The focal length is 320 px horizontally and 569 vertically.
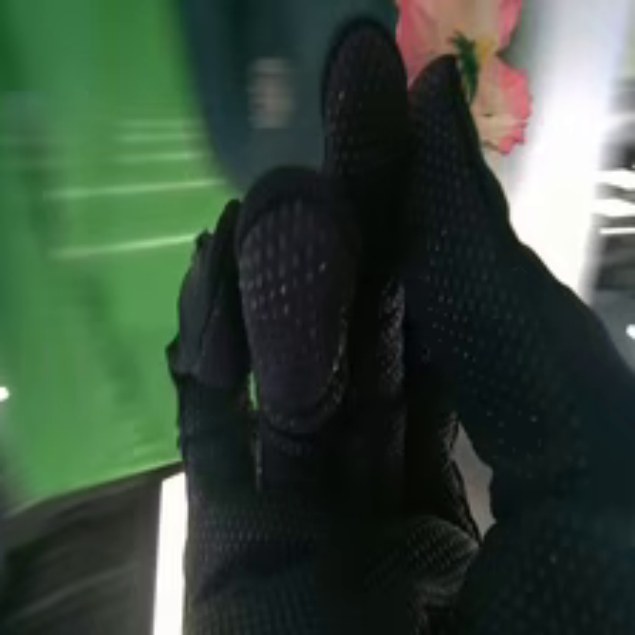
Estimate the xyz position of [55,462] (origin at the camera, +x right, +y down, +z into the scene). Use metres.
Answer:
(-1.016, 0.317, 1.241)

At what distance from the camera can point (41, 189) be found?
1.031 m

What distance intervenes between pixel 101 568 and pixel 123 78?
6.948 feet

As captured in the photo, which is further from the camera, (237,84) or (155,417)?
(155,417)

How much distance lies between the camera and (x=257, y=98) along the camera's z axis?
69.1cm

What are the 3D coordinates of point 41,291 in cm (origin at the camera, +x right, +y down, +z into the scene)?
(-94.7, -5.0, 109.8)

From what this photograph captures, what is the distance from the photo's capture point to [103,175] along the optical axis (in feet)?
3.566

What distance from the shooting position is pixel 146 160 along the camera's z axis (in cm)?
112.0

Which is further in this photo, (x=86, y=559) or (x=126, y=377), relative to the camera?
(x=86, y=559)

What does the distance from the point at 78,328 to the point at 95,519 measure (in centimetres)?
170.7

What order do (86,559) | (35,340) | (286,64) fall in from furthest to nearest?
(86,559) → (35,340) → (286,64)

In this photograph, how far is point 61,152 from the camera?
3.365 feet

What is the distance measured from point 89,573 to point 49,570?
0.802 ft

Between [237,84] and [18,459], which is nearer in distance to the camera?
[237,84]

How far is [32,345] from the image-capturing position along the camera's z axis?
1124mm

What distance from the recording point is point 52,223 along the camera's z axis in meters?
1.067

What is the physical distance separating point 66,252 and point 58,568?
1831 millimetres

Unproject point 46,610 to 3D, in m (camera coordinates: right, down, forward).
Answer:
(-1.773, 1.081, 2.105)

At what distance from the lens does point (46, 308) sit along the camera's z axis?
1.117 m

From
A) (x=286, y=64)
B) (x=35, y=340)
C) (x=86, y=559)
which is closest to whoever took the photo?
(x=286, y=64)

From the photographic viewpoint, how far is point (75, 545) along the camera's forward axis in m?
2.310

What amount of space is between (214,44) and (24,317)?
0.960m

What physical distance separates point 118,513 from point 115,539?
11.9cm
